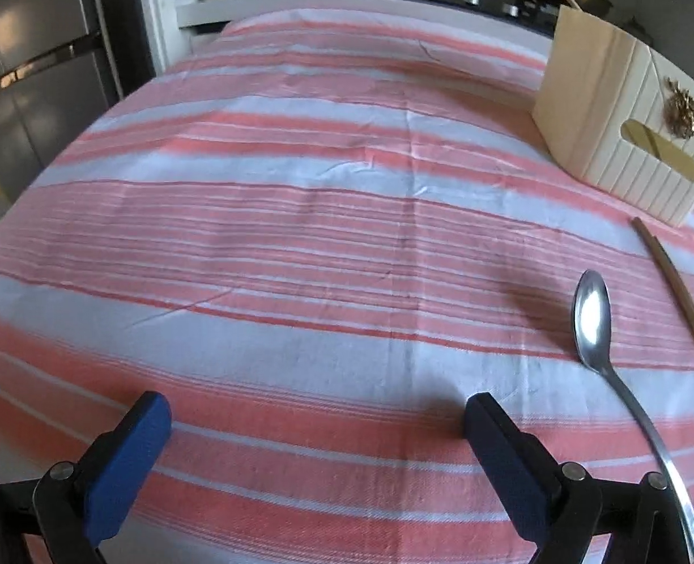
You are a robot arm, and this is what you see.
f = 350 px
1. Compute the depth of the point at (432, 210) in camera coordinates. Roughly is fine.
7 inches.
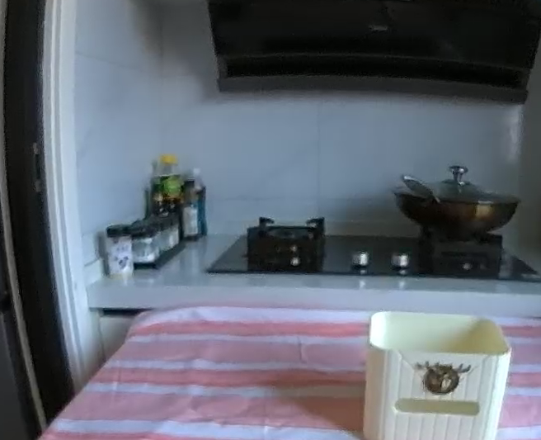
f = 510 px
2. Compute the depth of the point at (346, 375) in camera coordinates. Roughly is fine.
28 inches.
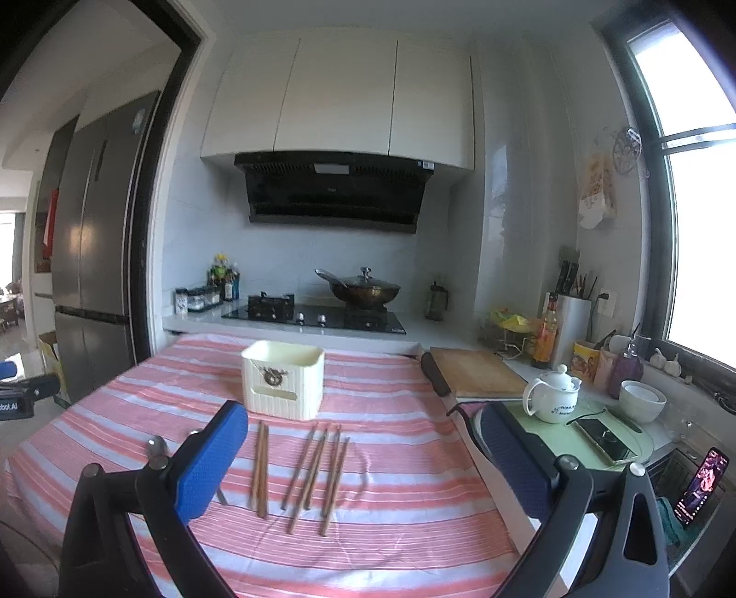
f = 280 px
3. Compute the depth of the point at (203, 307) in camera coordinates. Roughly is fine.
45 inches.
